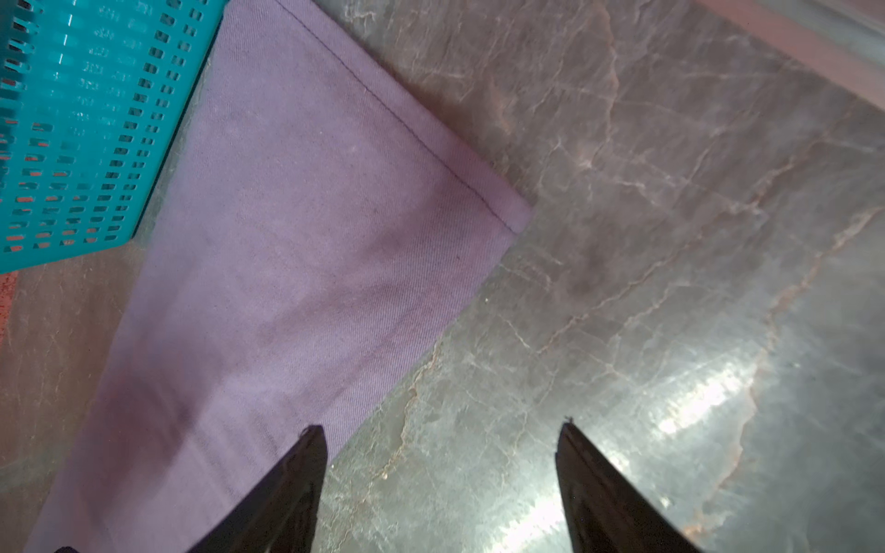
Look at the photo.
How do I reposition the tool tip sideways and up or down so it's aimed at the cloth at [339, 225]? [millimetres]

left: 61 mm, up: 27 mm

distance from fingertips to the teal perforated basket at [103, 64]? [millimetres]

272 mm

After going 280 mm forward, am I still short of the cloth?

no

